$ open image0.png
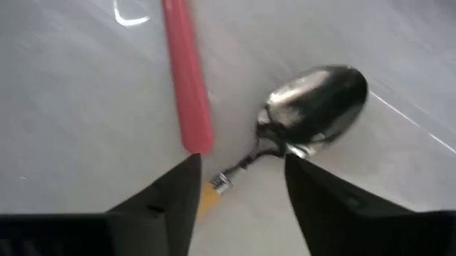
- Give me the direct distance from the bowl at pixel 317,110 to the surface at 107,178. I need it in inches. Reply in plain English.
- It's about 6.1 inches.
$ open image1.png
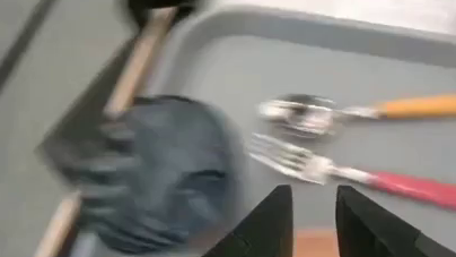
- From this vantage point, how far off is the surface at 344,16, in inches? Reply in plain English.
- Maybe 16.2 inches.
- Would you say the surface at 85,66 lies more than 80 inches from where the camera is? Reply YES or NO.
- NO.
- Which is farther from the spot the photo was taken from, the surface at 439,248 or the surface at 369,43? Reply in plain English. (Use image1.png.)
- The farther one is the surface at 369,43.
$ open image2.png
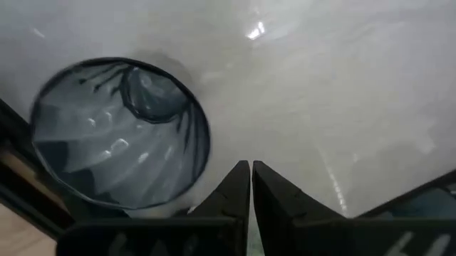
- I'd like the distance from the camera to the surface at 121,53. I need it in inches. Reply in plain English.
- Roughly 9.0 inches from the viewpoint.
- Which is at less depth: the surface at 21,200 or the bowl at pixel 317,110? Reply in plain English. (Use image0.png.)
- Looks like the bowl at pixel 317,110.
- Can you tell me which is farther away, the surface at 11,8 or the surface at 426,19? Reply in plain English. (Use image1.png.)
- The surface at 11,8 sits farther back.
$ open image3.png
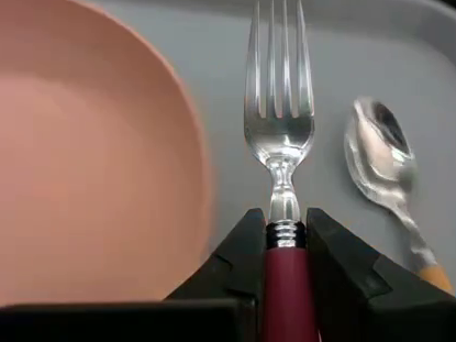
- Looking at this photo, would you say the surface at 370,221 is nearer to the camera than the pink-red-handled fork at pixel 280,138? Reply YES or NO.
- NO.
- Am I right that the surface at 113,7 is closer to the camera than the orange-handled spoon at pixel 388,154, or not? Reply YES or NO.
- NO.
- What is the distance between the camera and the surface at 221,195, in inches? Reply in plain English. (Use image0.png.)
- I'd say 6.2 inches.
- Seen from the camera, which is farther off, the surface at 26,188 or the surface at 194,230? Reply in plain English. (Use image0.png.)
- The surface at 26,188 lies farther out.
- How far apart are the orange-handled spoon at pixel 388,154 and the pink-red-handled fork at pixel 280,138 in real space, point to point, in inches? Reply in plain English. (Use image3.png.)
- That's roughly 5.8 inches.
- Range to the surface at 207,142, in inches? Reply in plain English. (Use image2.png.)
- Maybe 11.2 inches.
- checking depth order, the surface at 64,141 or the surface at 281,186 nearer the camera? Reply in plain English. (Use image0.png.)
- The surface at 281,186 is nearer the lens.
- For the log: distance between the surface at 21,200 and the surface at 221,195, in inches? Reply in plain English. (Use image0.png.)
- I'd say 6.9 inches.
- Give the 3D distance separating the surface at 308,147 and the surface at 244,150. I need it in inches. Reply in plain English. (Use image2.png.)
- I get 3.5 inches.
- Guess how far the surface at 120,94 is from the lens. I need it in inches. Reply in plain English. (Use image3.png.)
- 9.2 inches, roughly.
